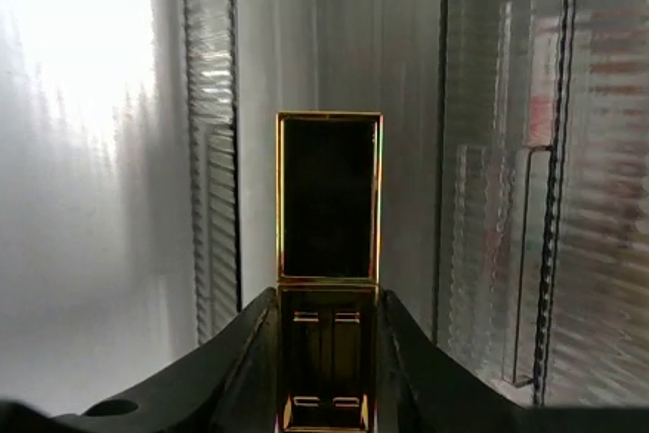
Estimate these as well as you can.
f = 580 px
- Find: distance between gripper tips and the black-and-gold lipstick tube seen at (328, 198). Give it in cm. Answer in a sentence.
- That's about 3.4 centimetres.
